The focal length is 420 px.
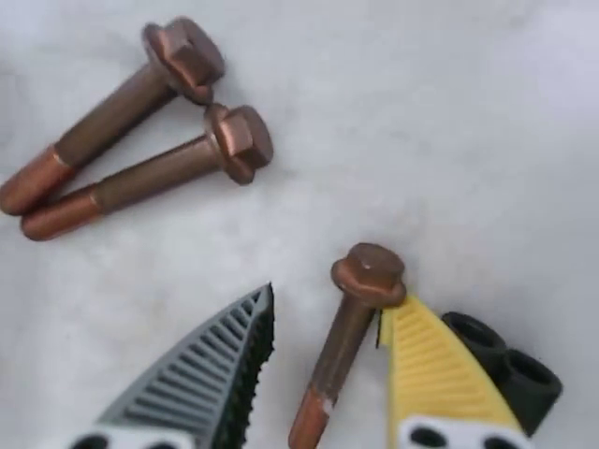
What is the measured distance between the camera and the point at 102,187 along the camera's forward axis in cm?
11.3

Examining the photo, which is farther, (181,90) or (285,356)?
(285,356)

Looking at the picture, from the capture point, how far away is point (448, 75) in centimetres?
10.5

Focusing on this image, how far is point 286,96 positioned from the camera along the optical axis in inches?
4.34

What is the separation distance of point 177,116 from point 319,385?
0.087 m

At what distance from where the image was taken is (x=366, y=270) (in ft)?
0.349

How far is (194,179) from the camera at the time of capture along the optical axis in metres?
0.111

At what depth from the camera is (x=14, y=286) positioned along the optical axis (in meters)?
0.137

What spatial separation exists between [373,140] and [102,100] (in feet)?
0.231

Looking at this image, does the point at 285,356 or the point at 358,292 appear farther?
the point at 285,356

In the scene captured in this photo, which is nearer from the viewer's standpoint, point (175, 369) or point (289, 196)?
point (175, 369)

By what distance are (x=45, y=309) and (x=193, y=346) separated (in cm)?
6.8

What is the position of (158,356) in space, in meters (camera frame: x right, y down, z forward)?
(-0.047, 0.044, 0.140)

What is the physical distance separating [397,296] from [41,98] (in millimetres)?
109

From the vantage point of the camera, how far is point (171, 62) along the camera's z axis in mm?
97

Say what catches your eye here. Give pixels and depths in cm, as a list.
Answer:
- bolt [347, 338]: 11.9 cm

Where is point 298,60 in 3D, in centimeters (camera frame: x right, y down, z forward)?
(-0.1, -4.2, 10.7)

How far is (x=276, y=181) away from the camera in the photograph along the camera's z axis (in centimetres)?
11.7
